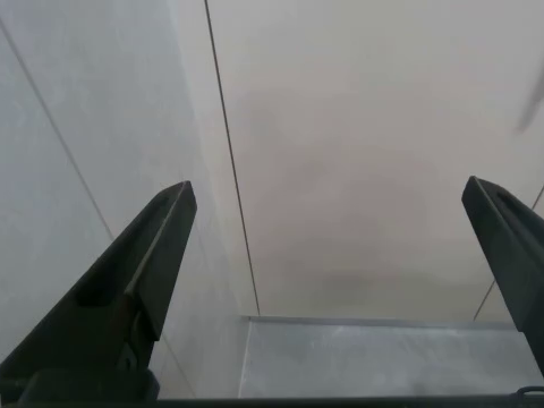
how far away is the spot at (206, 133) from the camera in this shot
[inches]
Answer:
I'd say 22.3 inches.
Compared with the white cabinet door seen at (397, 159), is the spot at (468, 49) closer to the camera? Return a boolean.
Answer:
true
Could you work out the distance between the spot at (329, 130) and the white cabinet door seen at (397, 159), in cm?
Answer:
Around 12.5 centimetres, point to point.
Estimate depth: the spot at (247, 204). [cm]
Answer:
Somewhere near 65.8 centimetres.
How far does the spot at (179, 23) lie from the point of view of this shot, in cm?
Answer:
It's roughly 46.4 centimetres from the lens.
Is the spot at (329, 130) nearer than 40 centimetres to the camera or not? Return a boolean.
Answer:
false
